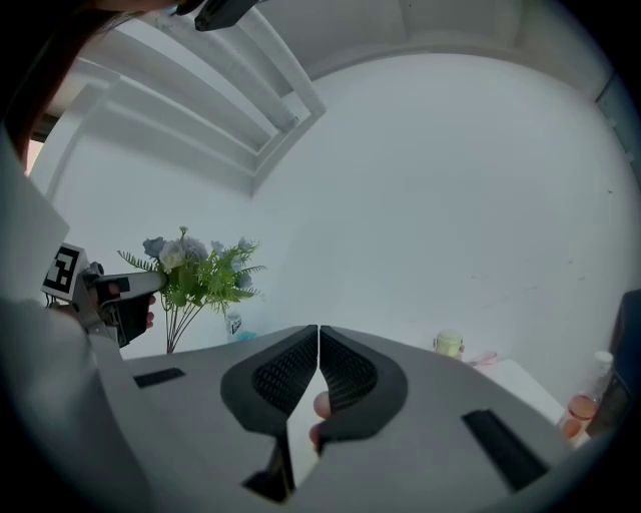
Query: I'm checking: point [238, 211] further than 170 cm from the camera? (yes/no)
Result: no
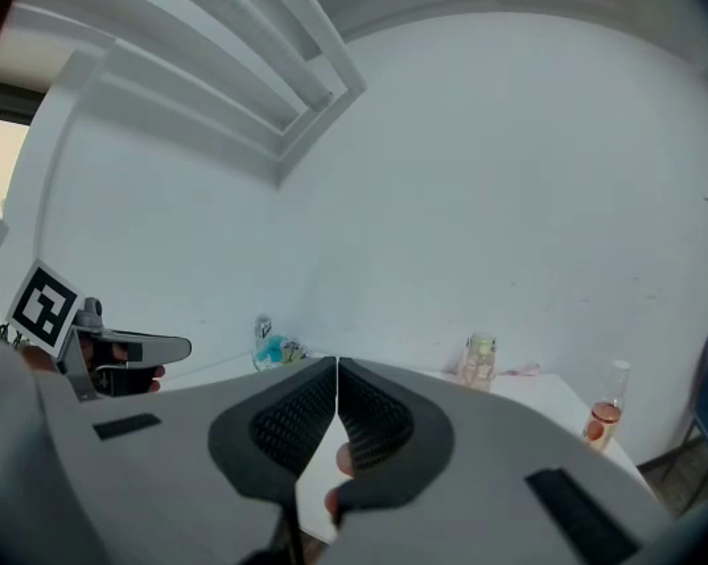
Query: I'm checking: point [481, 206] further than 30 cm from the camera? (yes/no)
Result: yes
